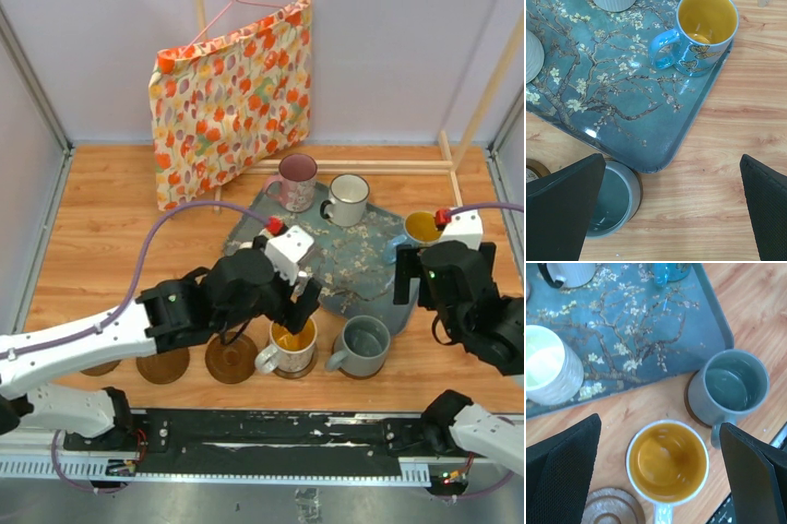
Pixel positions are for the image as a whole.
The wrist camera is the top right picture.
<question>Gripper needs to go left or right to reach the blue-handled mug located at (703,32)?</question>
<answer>right</answer>
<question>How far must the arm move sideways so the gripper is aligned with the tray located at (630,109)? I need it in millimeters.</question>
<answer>left 76 millimetres</answer>
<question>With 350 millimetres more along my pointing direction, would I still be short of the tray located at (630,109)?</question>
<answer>no</answer>
